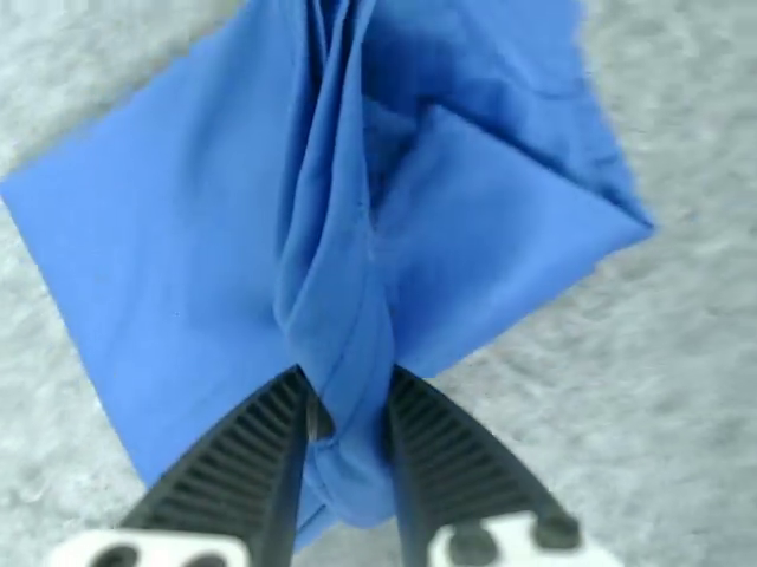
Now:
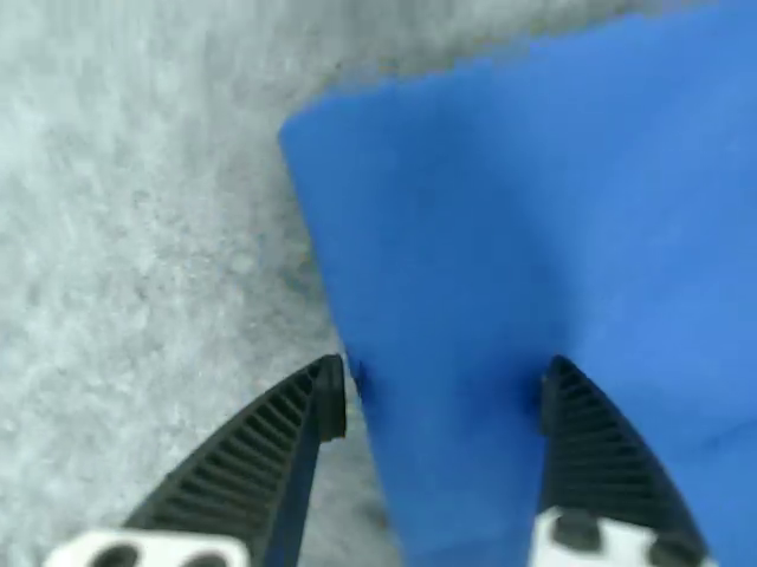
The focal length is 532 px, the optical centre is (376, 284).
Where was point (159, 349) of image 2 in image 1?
[40, 328]
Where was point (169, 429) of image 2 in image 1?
[67, 382]
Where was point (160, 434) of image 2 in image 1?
[62, 387]
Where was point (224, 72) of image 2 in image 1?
[17, 122]
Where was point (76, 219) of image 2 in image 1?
out of view
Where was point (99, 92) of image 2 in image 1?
out of view
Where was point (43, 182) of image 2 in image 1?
out of view
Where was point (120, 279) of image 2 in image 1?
out of view
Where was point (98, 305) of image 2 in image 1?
out of view
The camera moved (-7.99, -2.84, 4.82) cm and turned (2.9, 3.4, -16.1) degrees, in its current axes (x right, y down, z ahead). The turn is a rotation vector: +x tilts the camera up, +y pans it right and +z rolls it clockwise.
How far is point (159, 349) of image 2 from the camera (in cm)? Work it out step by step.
Match in image 1: (40, 328)
Lens distortion: small
Without the rotation = (40, 328) rotated by (-2.9, -3.4, 16.1) degrees = (-9, 254)
Shift in x = -9 - 159 = -168 px
Pixels from centre = -9 - 376 = -385 px
Depth = (focal length * move right - pixels from centre * move ahead) / shift = (532 * (-7.99) - (-385) * 4.82) / (-168) = (-4250.68 - (-1855.7)) / (-168) = -2394.98 / (-168) = 14.3 cm
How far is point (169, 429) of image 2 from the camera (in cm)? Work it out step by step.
Match in image 1: (67, 382)
Lens distortion: small
Without the rotation = (67, 382) rotated by (-2.9, -3.4, 16.1) degrees = (1, 315)
Shift in x = 1 - 169 = -168 px
Pixels from centre = 1 - 376 = -375 px
Depth = (focal length * move right - pixels from centre * move ahead) / shift = (532 * (-7.99) - (-375) * 4.82) / (-168) = (-4250.68 - (-1807.5)) / (-168) = -2443.18 / (-168) = 14.5 cm
